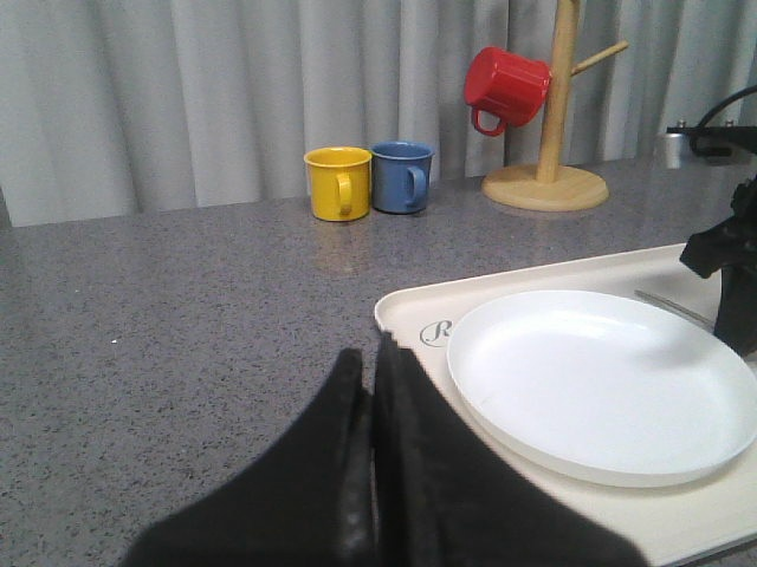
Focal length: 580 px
The breadth of the red mug at pixel 508,86 is about 9.0 cm.
Seen from the camera, the red mug at pixel 508,86 lies at a depth of 62.1 cm.
The distance between the lens and the wooden mug tree at pixel 547,165 is 70.9 cm.
